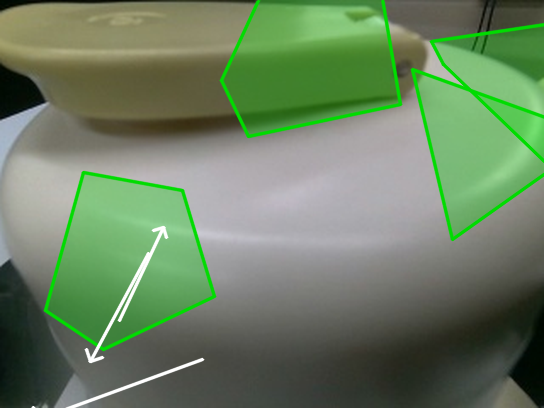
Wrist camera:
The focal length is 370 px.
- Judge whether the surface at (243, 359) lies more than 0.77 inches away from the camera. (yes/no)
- yes
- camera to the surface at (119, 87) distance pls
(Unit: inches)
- approx. 2.2 inches
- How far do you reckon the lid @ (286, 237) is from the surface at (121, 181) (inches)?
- approx. 1.0 inches
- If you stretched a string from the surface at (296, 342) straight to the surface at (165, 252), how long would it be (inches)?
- approx. 0.8 inches
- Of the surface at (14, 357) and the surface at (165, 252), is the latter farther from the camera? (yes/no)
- no
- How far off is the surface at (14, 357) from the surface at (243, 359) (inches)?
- approx. 2.1 inches
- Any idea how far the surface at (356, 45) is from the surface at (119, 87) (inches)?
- approx. 1.5 inches
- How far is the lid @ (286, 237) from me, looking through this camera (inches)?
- approx. 1.9 inches
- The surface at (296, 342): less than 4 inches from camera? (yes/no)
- yes
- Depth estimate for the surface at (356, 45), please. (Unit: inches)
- approx. 2.5 inches
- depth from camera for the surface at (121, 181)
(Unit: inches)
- approx. 2.1 inches
